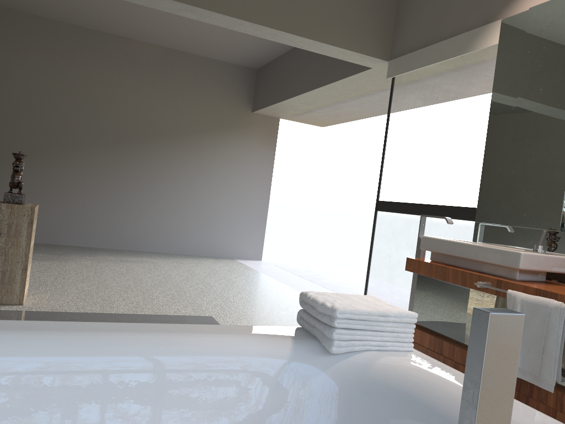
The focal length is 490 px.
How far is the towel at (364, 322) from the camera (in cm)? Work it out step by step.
Endpoints: (297, 318), (415, 326)
Physical size ≈ 41.4 cm
Size in pixels = sqrt((415 - 297)^2 + (326 - 318)^2) = 118 px
Distance from the camera = focal length * physical size / size in pixels = 490 * 41.4 / 118 = 171.9 cm
